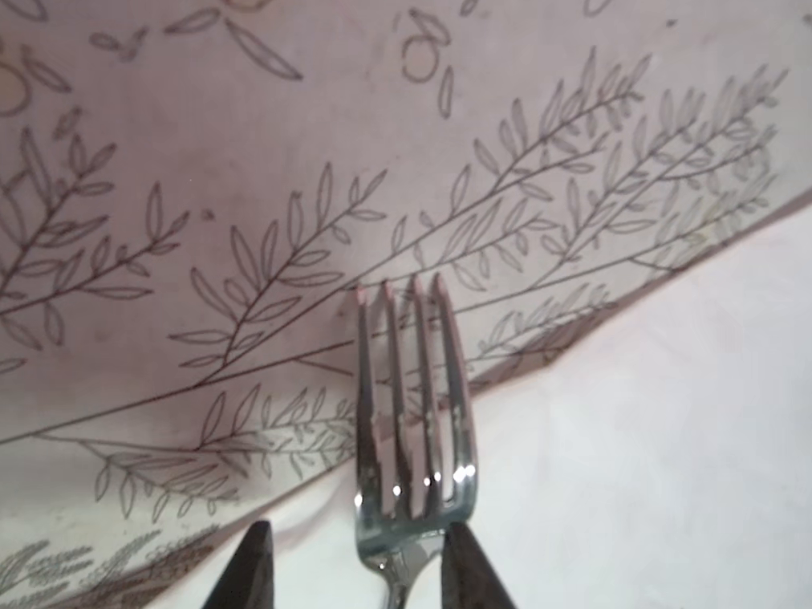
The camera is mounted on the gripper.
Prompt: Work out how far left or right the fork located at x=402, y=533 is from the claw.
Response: 0.9 cm right

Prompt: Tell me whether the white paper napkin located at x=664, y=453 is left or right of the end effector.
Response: right

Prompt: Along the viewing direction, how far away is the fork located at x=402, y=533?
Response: 10.0 cm

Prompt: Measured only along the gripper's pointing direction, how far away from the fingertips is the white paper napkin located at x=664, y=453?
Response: 3.3 cm

